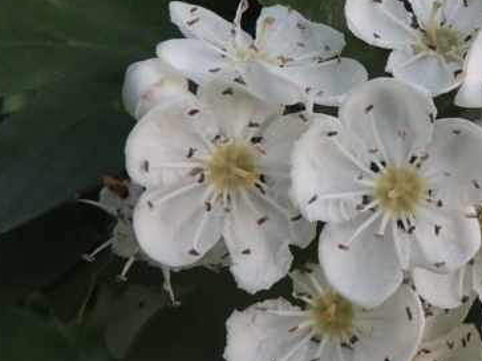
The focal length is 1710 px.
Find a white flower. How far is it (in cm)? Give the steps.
Location: (392, 187)
Endpoints: (365, 304), (413, 86)
Size in the image = sqrt((413 - 365)**2 + (304 - 86)**2) = 223 px
Real size ~ 1.6 cm
Depth = focal length * real size / size in the image = 1710 * 1.6 / 223 = 12.3 cm
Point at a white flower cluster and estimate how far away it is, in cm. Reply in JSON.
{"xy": [416, 189], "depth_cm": 12.1}
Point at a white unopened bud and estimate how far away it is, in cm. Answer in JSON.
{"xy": [150, 85], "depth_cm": 12.0}
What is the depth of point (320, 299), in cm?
12.5
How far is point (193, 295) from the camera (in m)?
0.129
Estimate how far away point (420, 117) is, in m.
0.118
